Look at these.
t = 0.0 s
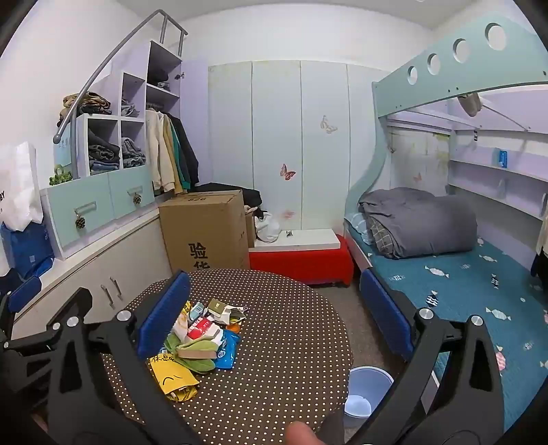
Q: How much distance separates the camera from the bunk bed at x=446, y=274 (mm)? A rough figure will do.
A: It's roughly 875 mm from the lens.
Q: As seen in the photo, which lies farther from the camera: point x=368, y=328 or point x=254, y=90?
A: The farther one is point x=254, y=90.
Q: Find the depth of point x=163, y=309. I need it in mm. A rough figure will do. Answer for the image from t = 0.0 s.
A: Approximately 77 mm.
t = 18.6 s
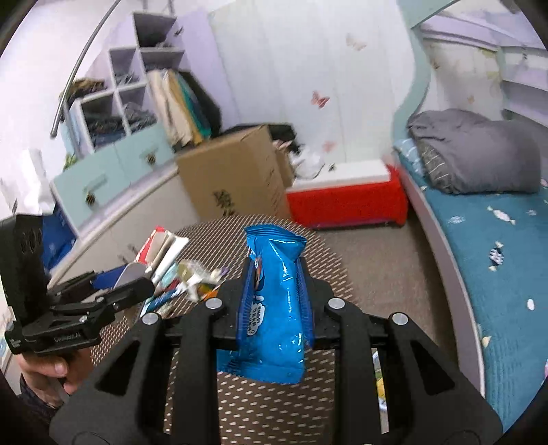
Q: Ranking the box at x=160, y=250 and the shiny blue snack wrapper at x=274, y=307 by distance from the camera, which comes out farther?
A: My answer is the box.
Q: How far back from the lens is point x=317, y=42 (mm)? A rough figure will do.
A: Somewhere near 1065 mm.
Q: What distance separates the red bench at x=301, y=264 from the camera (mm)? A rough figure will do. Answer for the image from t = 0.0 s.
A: I'd say 1505 mm.
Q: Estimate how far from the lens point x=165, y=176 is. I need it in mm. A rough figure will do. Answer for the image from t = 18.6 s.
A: 1007 mm.
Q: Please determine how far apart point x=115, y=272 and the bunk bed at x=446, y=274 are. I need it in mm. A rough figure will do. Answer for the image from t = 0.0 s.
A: approx 1698 mm
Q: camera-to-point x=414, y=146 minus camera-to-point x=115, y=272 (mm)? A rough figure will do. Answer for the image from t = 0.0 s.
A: The gap is 821 mm.
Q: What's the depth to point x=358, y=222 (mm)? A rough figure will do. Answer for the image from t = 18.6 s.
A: Close to 1348 mm.
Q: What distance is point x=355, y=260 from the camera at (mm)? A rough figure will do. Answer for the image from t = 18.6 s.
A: I'd estimate 1183 mm.
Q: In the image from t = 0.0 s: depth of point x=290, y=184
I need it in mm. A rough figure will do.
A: 1716 mm.
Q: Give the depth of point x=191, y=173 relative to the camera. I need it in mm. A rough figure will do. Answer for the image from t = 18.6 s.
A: Its depth is about 1032 mm.
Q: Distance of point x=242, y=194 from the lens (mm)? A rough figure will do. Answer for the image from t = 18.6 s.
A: Around 1031 mm.
